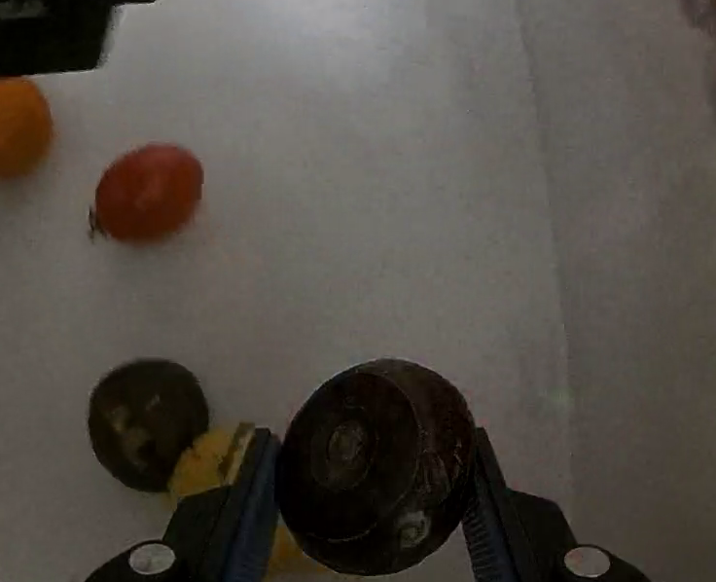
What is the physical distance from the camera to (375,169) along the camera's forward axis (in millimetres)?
216

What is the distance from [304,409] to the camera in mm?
117

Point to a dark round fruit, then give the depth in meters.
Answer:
[378,465], 0.102 meters

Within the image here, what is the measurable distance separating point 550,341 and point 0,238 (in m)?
0.217

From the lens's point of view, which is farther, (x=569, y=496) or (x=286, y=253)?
(x=286, y=253)

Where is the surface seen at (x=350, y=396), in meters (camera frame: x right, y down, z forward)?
(-0.001, 0.020, 0.113)

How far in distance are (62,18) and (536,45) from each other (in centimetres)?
19.0

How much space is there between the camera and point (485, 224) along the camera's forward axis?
0.683 feet

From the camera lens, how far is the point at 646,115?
134 millimetres

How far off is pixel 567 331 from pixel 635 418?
5.8cm

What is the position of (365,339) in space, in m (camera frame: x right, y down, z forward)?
(0.002, 0.016, 0.198)

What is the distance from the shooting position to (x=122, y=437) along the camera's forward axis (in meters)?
0.169

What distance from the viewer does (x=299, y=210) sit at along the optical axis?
0.212 meters

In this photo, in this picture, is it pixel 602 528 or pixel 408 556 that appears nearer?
pixel 408 556

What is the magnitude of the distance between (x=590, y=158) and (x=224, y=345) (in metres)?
0.134

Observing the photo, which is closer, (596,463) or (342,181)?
(596,463)

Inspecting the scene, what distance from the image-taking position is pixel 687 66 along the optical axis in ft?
0.368

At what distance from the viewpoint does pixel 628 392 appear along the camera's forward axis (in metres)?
0.145
